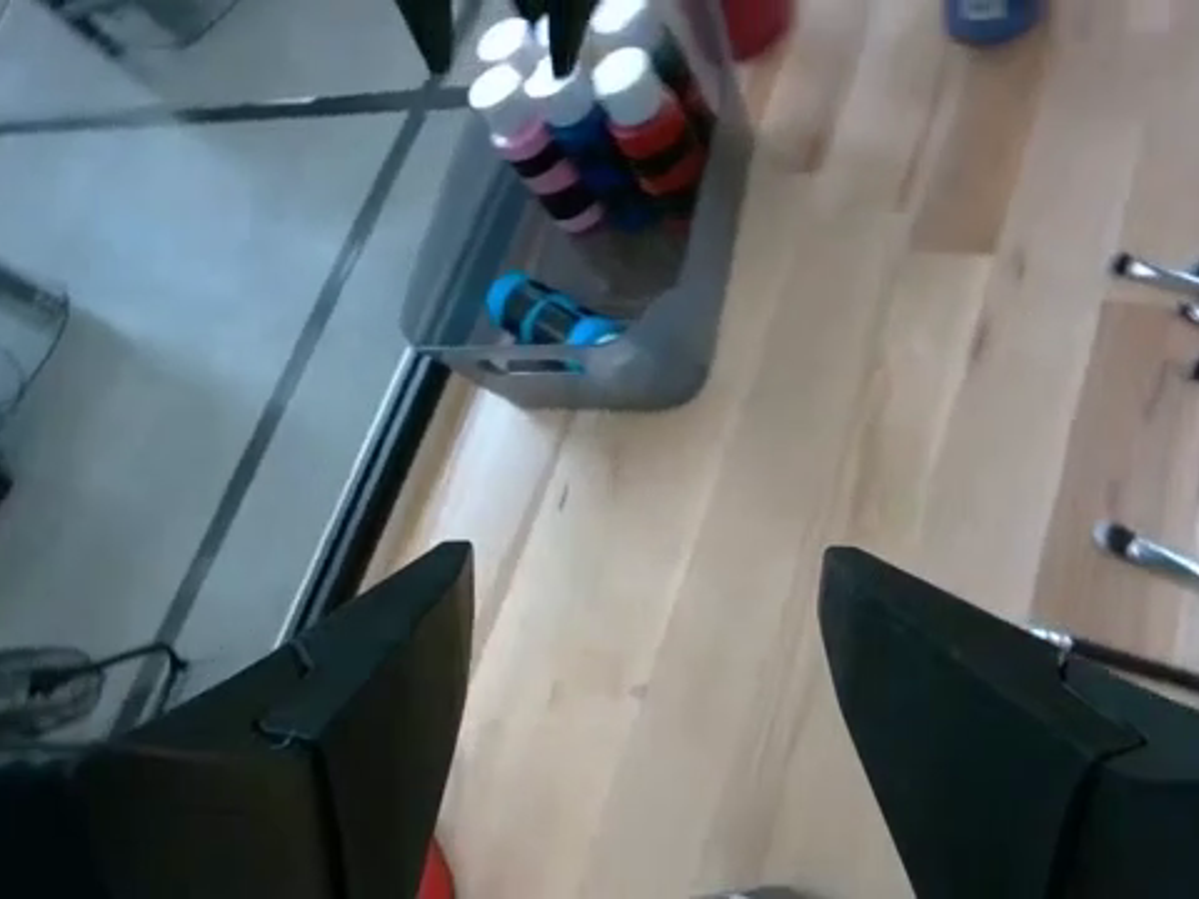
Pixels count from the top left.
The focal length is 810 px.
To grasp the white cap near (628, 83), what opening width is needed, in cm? My estimate is 2.6 cm.
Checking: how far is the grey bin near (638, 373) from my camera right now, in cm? About 37.3 cm.
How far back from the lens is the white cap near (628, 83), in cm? 35.6 cm from the camera.
